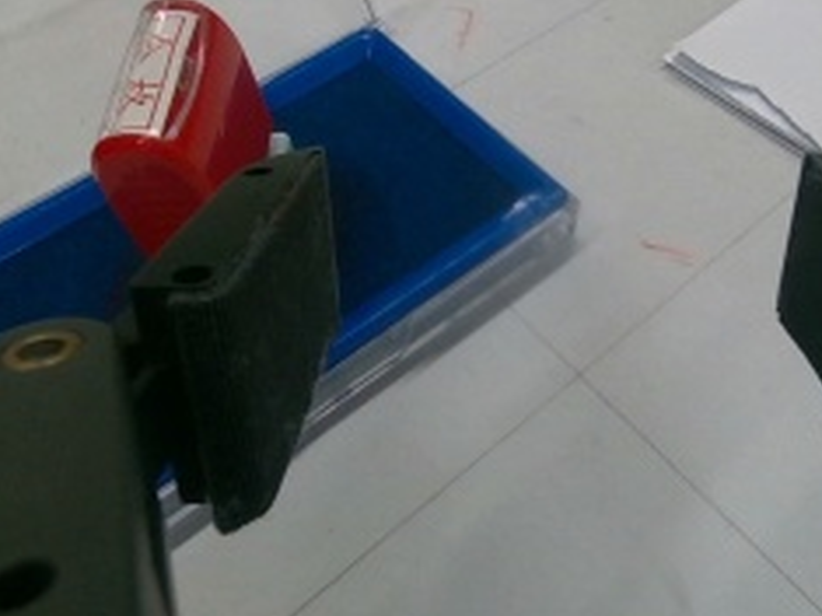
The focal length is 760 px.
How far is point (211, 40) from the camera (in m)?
0.15
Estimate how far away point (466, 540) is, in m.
0.15
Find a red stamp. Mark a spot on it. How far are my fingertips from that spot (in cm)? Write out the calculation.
Where the fingertips would meet: at (544, 243), depth: about 10.8 cm
Red stamp: at (180, 110), depth: about 14.1 cm
Forward = object depth - fingertip depth = 14.1 - 10.8 = 3.3 cm
Right of the fingertips: about -6.6 cm
Down from the fingertips: about -2.6 cm
Distance = sqrt(forward^2 + right^2 + down^2) = sqrt(3.3^2 + (-6.6)^2 + (-2.6)^2) = 7.8 cm
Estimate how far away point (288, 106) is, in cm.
20.3
